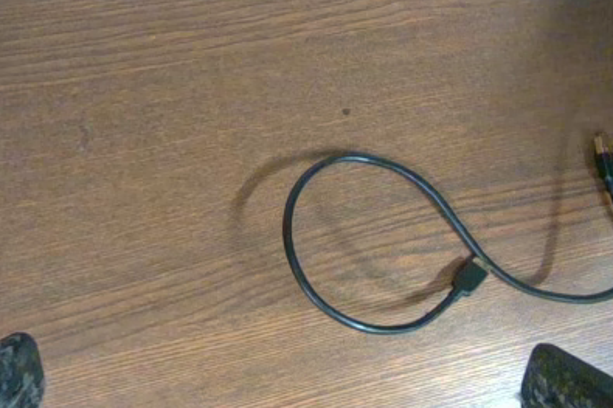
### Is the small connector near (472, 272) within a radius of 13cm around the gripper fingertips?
nope

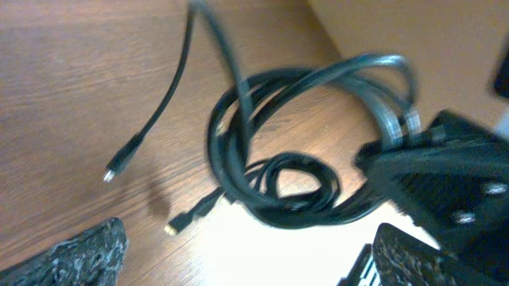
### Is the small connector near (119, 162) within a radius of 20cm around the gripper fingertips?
nope

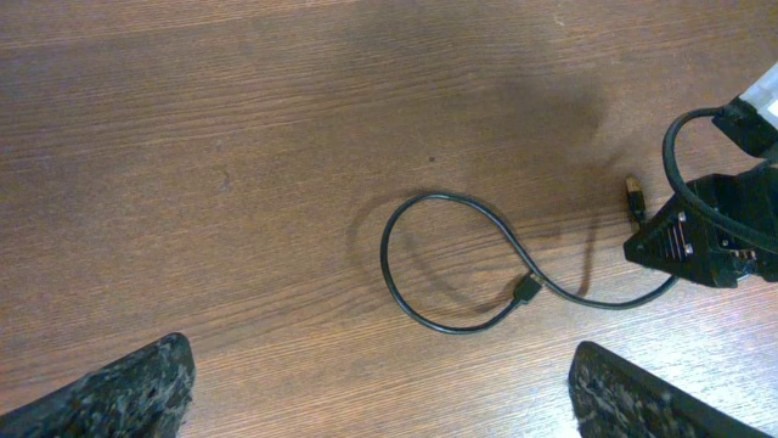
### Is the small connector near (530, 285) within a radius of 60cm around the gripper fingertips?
yep

